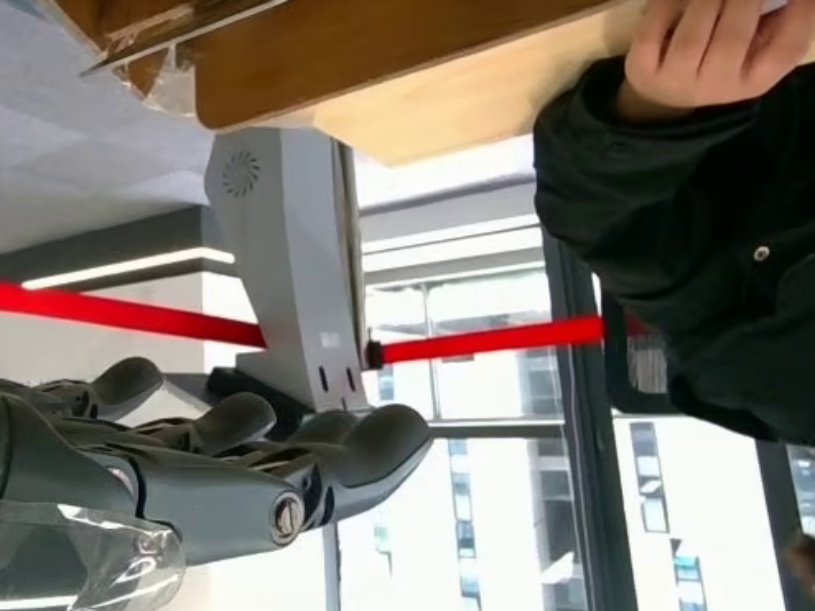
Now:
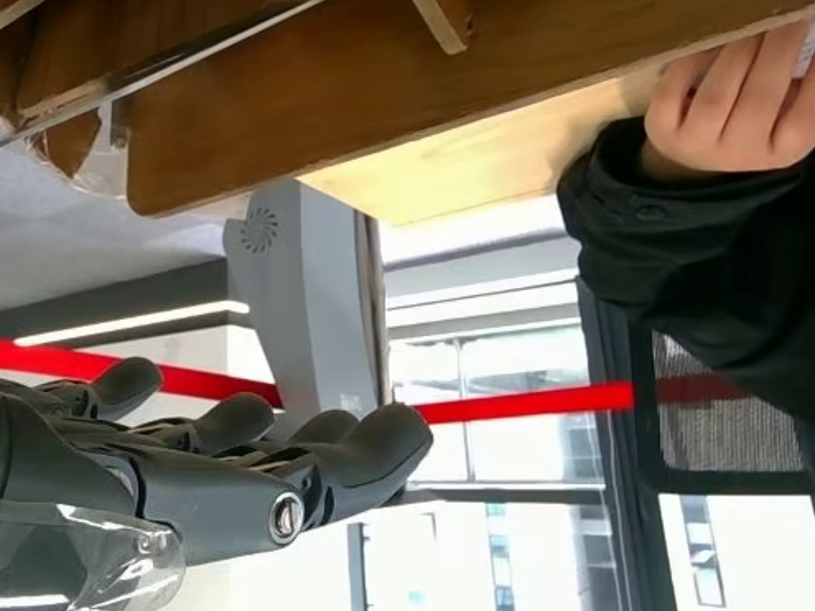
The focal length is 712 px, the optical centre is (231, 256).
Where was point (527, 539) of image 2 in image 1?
[487, 475]
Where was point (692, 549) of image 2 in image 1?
[641, 480]
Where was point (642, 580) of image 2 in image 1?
[597, 510]
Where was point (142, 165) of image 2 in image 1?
[210, 84]
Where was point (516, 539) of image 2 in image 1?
[477, 476]
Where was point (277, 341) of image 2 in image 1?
[259, 283]
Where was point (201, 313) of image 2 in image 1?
[175, 261]
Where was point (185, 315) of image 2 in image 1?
[159, 263]
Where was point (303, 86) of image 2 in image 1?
[364, 13]
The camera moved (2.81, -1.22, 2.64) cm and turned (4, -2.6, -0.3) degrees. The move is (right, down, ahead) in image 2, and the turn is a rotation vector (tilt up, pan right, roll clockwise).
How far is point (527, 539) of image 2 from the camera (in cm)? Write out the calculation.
Match in image 1: (487, 475)
Lens distortion: small
With the camera's turn undone = (487, 475) rotated by (-4, 2.6, 0.3) degrees = (530, 537)
Parallax in x = 530 − 527 = 3 px, too small to triangulate
Depth by eye ≈ 336.8 cm
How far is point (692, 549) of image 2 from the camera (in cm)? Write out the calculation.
Match in image 1: (641, 480)
Lens distortion: small
With the camera's turn undone = (641, 480) rotated by (-4, 2.6, 0.3) degrees = (695, 546)
Parallax in x = 695 − 692 = 3 px, too small to triangulate
Depth by eye ≈ 287.2 cm
